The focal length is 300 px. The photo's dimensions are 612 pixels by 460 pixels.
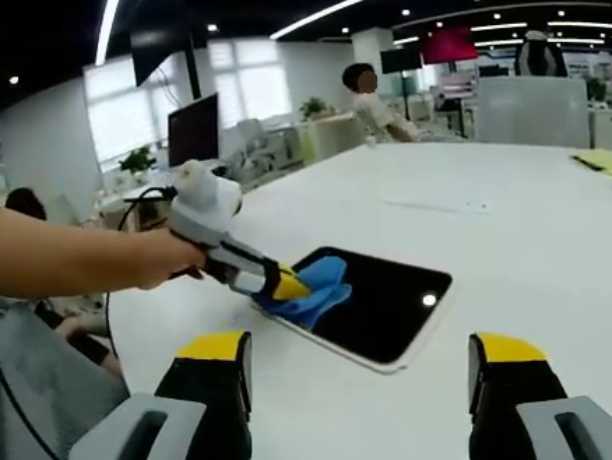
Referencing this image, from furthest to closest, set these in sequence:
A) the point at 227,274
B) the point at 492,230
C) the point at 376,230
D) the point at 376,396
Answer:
1. the point at 376,230
2. the point at 492,230
3. the point at 227,274
4. the point at 376,396

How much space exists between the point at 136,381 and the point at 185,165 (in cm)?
25.9

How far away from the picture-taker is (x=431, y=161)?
830mm

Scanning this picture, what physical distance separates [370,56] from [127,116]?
14.803 feet

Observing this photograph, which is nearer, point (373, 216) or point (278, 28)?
point (373, 216)

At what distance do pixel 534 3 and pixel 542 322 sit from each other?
5809 mm

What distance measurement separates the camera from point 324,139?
391.4cm

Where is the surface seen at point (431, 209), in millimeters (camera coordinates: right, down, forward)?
(234, -37, 517)

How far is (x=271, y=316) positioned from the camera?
35.2cm

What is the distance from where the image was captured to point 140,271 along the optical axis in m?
0.260

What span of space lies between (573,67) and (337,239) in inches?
240.50

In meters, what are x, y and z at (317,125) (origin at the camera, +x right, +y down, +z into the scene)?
(0.140, -1.415, 3.820)

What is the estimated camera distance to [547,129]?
2.410 feet

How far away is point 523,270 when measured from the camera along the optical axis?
288 mm

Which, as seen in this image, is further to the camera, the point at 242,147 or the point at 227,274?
the point at 242,147

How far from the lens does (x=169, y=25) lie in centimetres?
75.1

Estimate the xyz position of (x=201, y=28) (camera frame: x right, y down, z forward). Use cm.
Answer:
(-180.7, -312.1, 371.0)

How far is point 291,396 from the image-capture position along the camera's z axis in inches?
9.35

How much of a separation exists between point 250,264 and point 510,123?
1.034 meters

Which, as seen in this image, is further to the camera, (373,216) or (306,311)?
(373,216)

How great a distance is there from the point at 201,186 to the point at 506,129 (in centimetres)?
105.7

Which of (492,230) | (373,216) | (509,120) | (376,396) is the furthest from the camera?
(509,120)

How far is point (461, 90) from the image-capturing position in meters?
2.442
